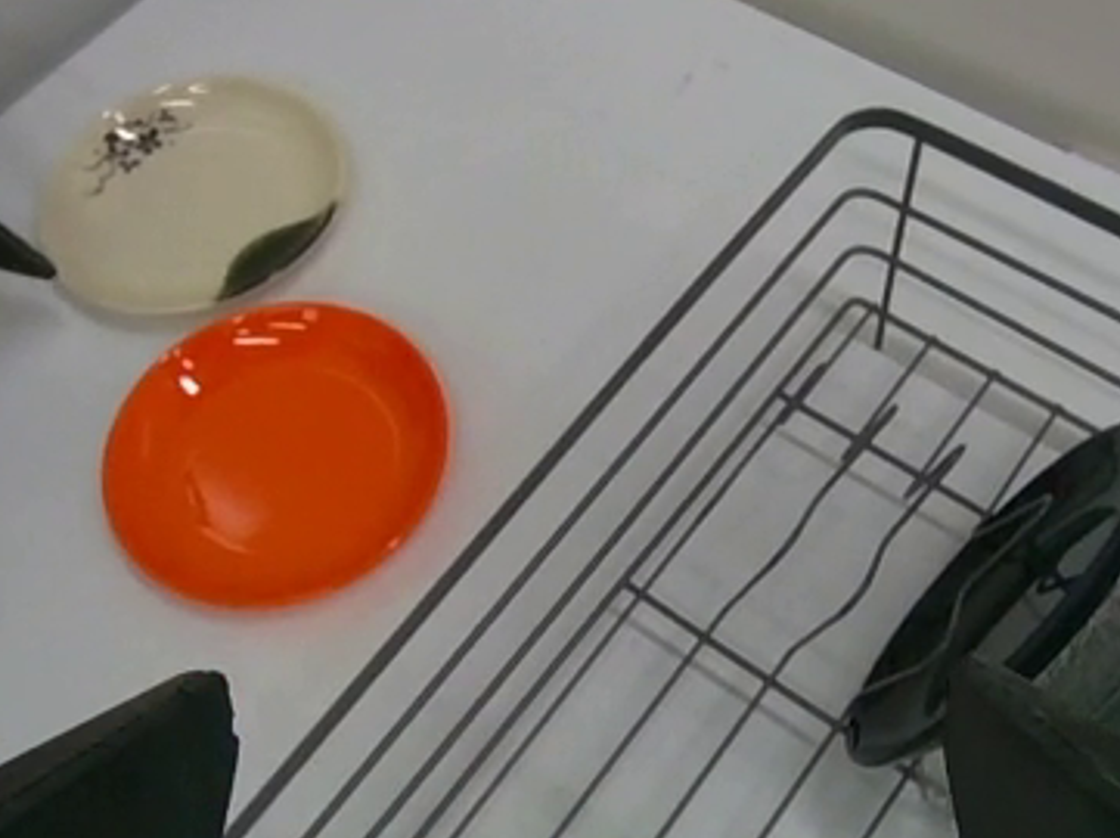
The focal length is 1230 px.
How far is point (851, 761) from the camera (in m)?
0.47
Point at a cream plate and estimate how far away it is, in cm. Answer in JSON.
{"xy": [200, 184], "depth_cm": 61.7}
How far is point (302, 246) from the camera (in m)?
0.59
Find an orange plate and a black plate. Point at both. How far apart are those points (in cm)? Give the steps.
Orange plate: pixel (274, 454), depth ≈ 54.0 cm
Black plate: pixel (1028, 578), depth ≈ 38.6 cm
Difference in the image plane ≈ 28.6 cm
Depth difference = 54.0 − 38.6 = 15.4 cm
Total distance = √(difference in the image plane² + depth difference²) = √(28.6² + 15.4²) = 32.5 cm
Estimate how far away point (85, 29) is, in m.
0.72
